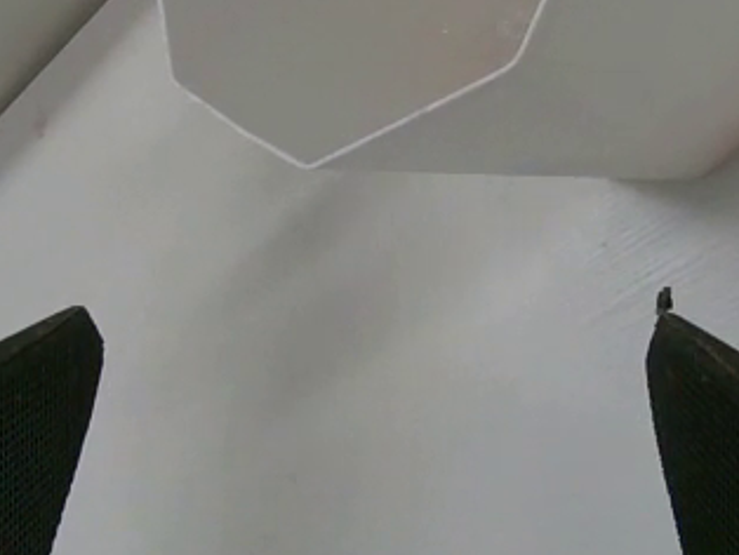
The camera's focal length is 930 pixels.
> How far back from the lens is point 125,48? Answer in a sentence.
The range from the camera to point 125,48 is 862 millimeters.
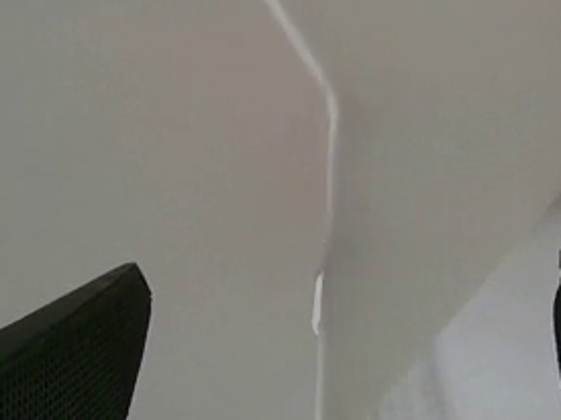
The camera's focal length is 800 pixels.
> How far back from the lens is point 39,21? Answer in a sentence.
The range from the camera to point 39,21 is 302 millimeters.
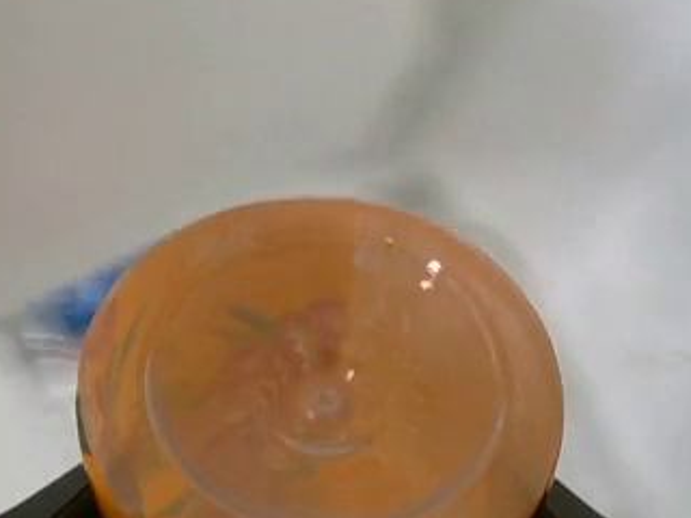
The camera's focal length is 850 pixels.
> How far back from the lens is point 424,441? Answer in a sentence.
The range from the camera to point 424,441 is 101 millimeters.
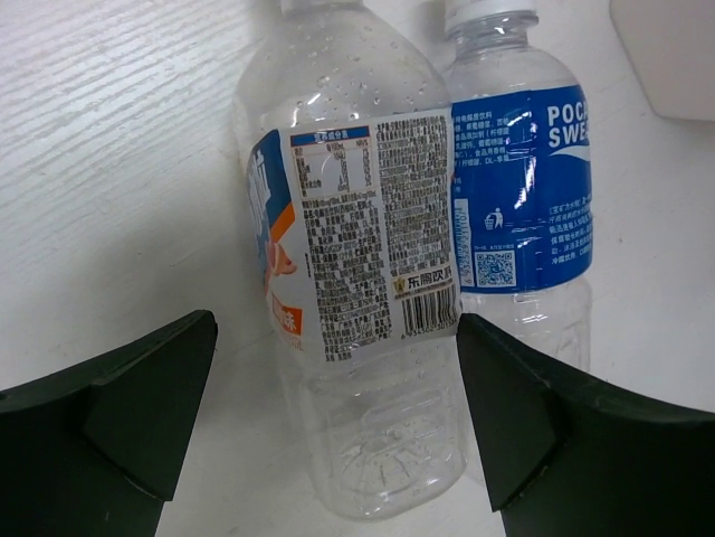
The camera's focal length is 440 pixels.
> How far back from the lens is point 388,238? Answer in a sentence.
The range from the camera to point 388,238 is 128 millimeters.
